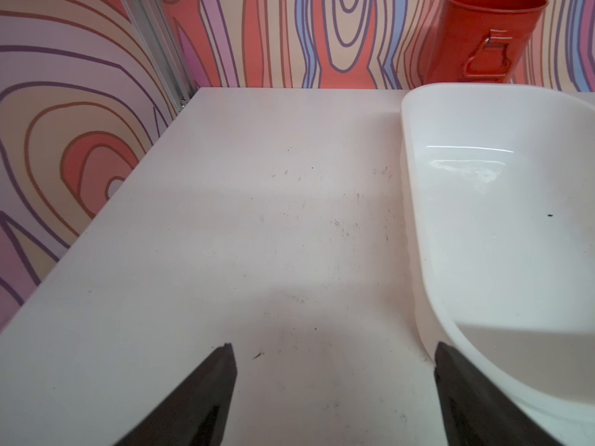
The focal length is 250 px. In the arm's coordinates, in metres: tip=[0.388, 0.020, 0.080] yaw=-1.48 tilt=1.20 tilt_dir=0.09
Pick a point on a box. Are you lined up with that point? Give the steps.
Box: at (515, 231)
Where the gripper would land if lowered straight down: (333, 394)
Error right in the picture ≈ 0.154 m
Error up in the picture ≈ 0.106 m
Picture right, in the arm's axes = (cos(yaw), sin(yaw)) = (cos(-1.48), sin(-1.48)) = (0.091, -0.996)
Picture up, in the arm's axes = (-sin(yaw), cos(yaw)) = (0.996, 0.091)
Move = error right · picture right + error up · picture up = 0.154 · (0.091, -0.996) + 0.106 · (0.996, 0.091) = (0.120, -0.144) m
Target = tip + move = (0.388, 0.020) + (0.120, -0.144) = (0.508, -0.124) m
Distance to move = √(0.120² + (-0.144)²) = 0.187 m
Lined up (within 0.02 m)? 0.187 ≥ 0.02, so no
